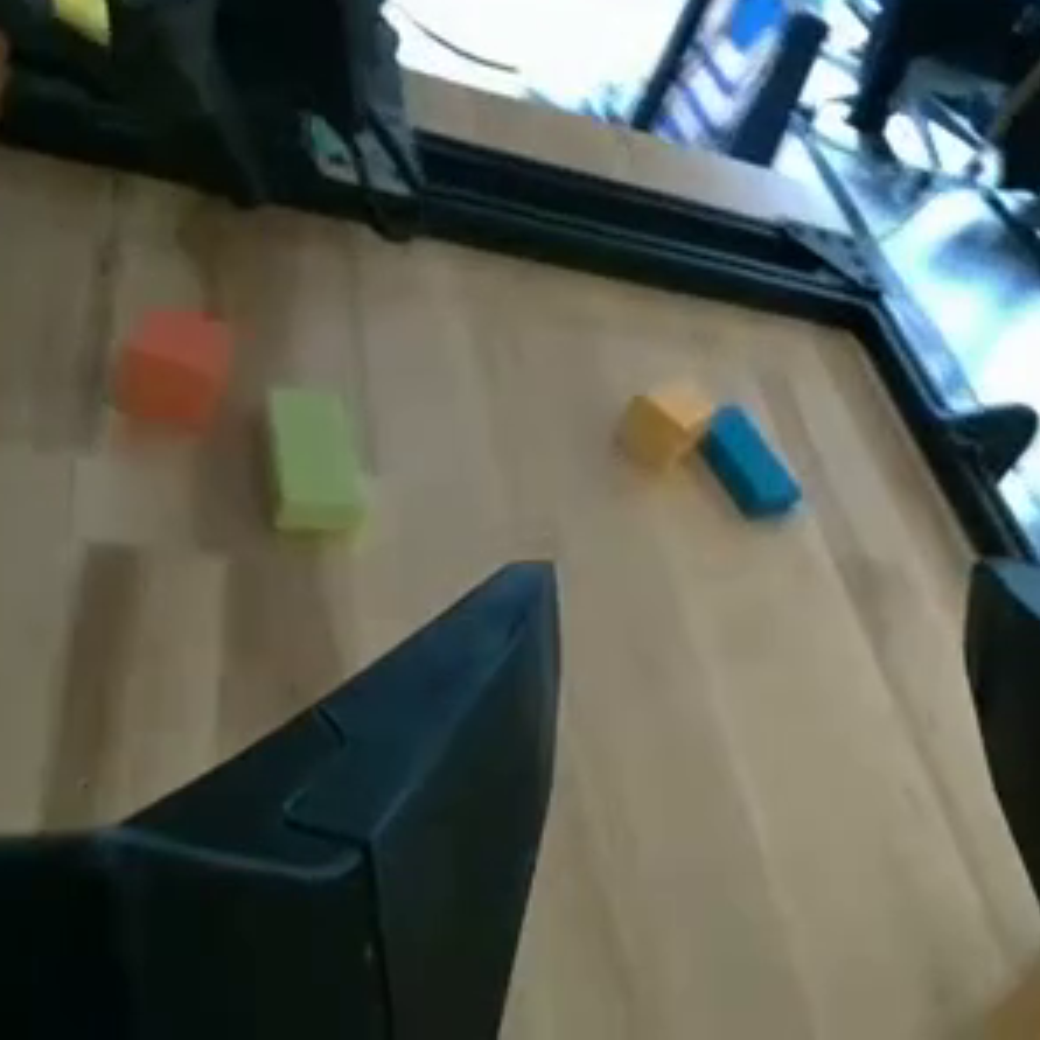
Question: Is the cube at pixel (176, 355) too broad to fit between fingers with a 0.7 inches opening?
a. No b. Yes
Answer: b. Yes

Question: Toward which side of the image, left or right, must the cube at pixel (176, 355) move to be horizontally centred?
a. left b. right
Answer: b. right

